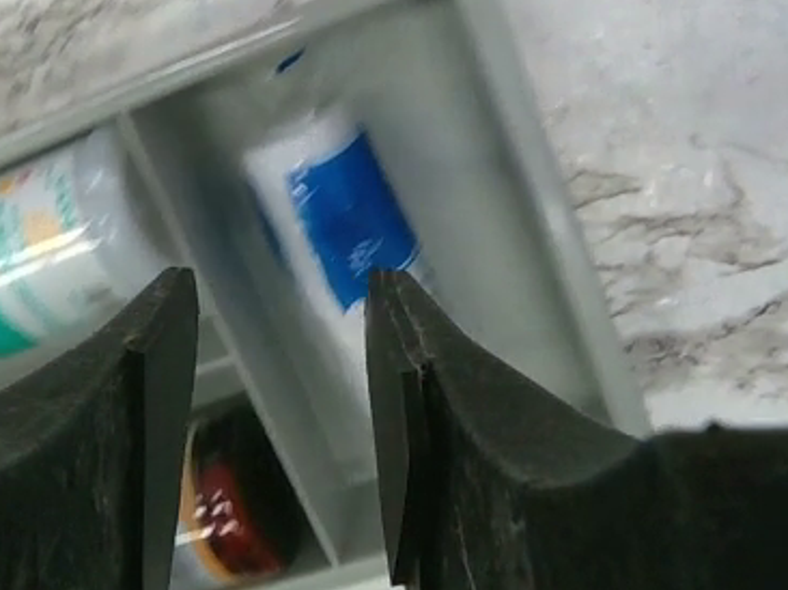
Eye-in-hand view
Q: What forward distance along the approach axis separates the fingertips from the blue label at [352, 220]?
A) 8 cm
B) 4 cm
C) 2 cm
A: B
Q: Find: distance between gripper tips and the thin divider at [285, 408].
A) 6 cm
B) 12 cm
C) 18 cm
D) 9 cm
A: D
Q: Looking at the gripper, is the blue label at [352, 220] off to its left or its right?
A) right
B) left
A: A
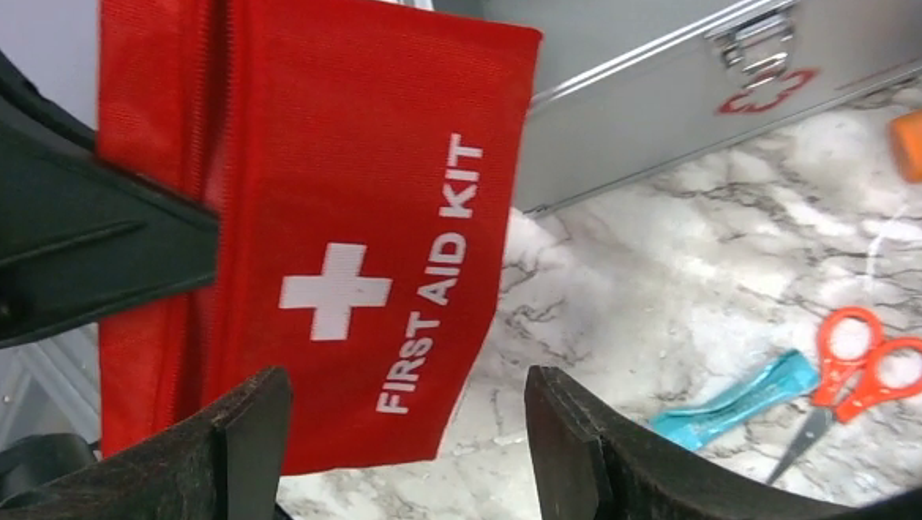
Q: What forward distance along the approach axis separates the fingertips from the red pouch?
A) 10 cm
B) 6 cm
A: B
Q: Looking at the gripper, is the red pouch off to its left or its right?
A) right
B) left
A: B
